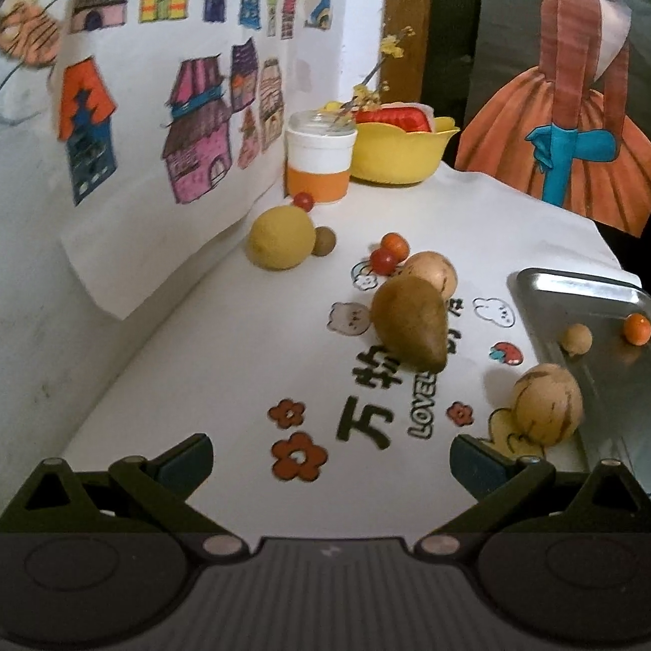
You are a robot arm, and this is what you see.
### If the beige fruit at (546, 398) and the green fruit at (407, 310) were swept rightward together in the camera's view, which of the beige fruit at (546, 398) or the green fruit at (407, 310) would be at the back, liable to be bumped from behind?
the green fruit

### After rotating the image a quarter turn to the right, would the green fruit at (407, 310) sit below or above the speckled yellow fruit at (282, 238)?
below

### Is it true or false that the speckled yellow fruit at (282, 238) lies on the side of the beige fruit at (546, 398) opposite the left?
false

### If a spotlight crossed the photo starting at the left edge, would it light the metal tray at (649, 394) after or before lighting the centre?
after

